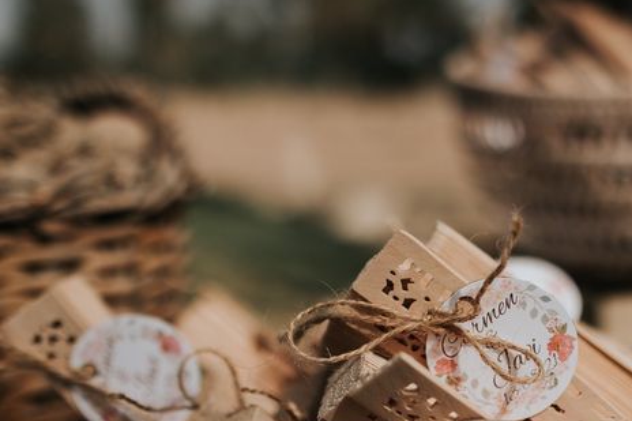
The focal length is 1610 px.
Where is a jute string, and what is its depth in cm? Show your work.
Location: (425, 322)
Edges: (283, 335), (537, 354)
Apparent size = √((537 − 283)² + (354 − 335)²) = 255 px
Actual size ≈ 7.4 cm
Depth = focal length × actual size / apparent size = 1610 × 7.4 / 255 = 46.7 cm
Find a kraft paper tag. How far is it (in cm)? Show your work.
Location: (514, 327)
Edges: (446, 383), (568, 318)
Apparent size = √((568 − 446)² + (383 − 318)²) = 138 px
Actual size ≈ 4.1 cm
Depth = focal length × actual size / apparent size = 1610 × 4.1 / 138 = 47.8 cm
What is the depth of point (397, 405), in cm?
46.1
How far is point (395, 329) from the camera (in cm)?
47.0
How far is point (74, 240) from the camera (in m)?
0.643
